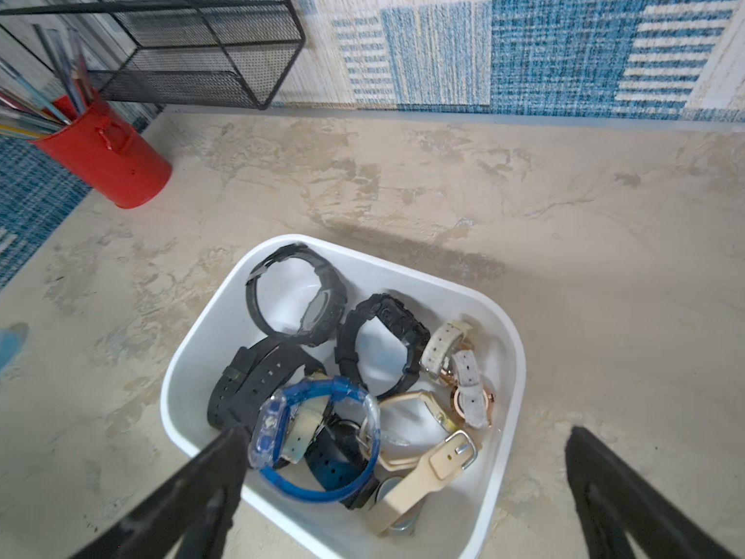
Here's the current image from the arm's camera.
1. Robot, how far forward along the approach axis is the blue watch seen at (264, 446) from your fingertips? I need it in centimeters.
6.0 cm.
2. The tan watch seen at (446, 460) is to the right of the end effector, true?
Yes.
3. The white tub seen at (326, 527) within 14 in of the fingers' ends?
Yes.
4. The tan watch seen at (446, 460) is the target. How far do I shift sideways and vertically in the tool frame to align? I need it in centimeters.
Right by 2.4 cm, down by 10.8 cm.
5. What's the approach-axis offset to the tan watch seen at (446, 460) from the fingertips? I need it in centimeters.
7.2 cm.
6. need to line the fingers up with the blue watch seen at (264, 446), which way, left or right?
Left.
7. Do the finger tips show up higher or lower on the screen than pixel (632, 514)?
Higher.
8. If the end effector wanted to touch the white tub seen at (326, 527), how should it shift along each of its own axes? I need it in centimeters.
Left by 4.8 cm, down by 12.7 cm, forward by 4.5 cm.
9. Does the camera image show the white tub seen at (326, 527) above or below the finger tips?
Below.
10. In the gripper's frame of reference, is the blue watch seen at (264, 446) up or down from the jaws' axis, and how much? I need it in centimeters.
Down by 8.0 cm.
